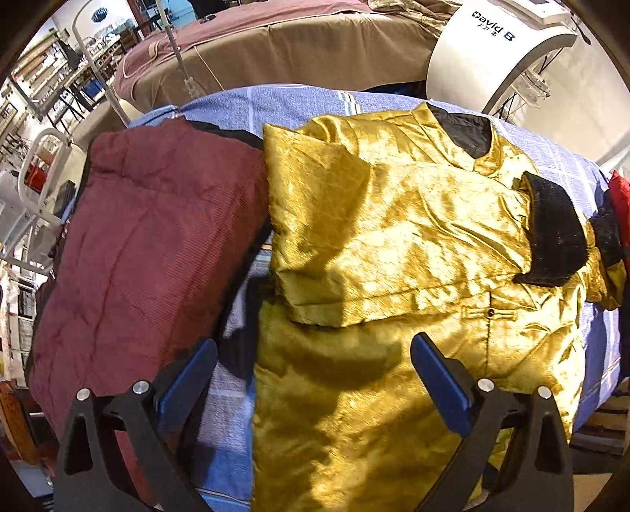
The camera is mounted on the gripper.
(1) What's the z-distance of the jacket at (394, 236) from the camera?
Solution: 240 millimetres.
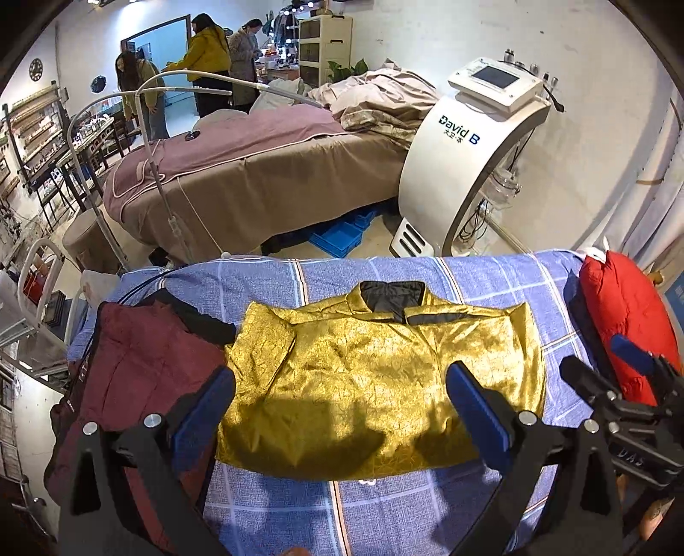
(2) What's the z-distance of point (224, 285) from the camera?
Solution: 498 millimetres.
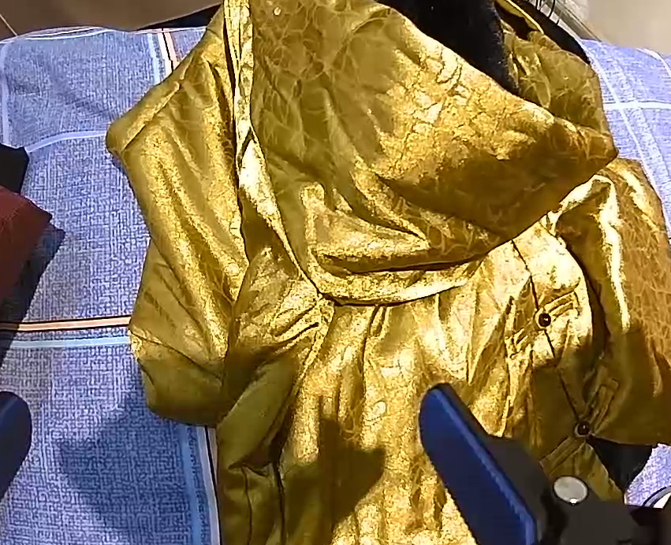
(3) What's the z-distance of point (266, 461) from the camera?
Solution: 263 millimetres.
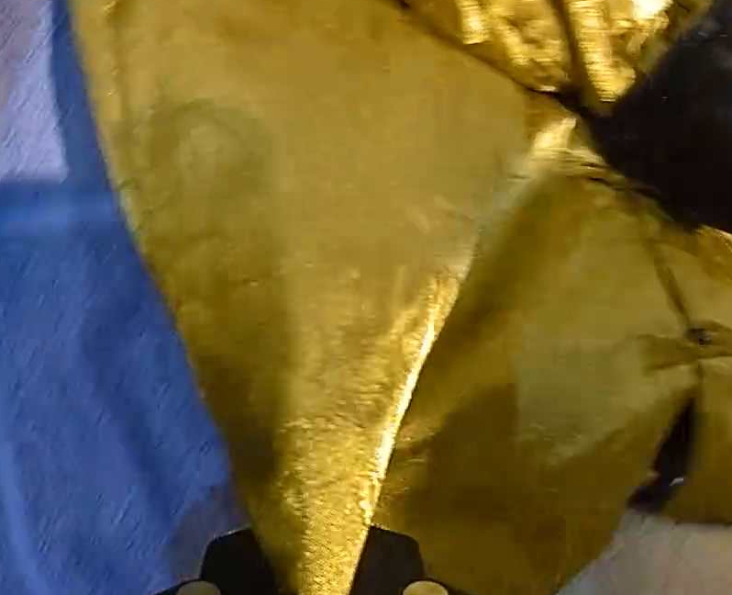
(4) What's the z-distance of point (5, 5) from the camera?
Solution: 128 millimetres.
